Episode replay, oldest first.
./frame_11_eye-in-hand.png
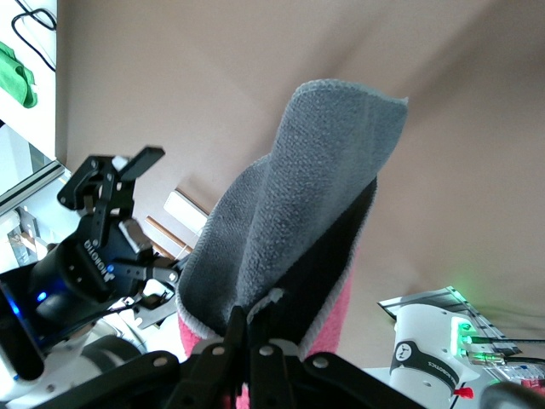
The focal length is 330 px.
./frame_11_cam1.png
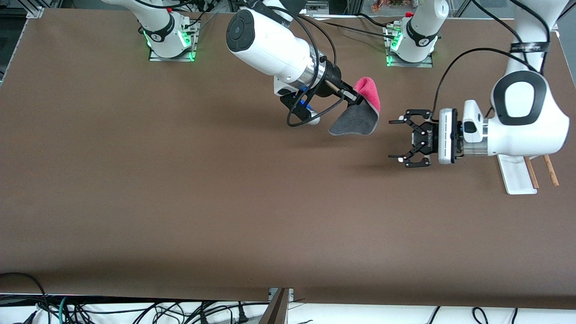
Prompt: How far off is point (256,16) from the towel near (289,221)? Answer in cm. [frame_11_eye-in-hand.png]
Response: approx. 42.1 centimetres

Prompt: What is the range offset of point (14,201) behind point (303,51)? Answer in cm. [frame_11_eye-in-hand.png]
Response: approx. 48.1 centimetres

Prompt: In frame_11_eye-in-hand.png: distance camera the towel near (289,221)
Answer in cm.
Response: approx. 16.0 centimetres

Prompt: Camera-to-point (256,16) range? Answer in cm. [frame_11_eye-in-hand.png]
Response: approx. 47.2 centimetres

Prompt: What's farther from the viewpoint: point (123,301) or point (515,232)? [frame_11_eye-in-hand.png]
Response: point (515,232)

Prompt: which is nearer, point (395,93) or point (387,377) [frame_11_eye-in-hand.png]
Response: point (395,93)

